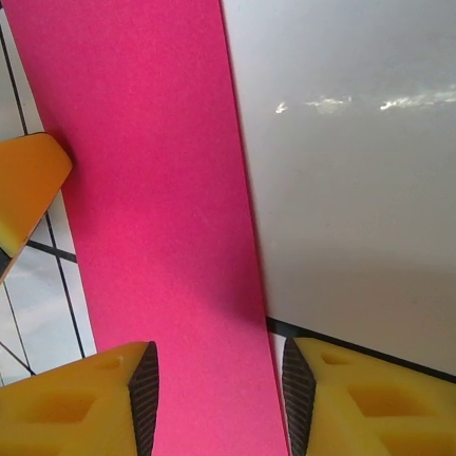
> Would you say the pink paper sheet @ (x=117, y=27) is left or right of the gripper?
Left
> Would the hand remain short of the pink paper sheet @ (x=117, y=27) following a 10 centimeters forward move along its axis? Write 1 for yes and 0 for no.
0
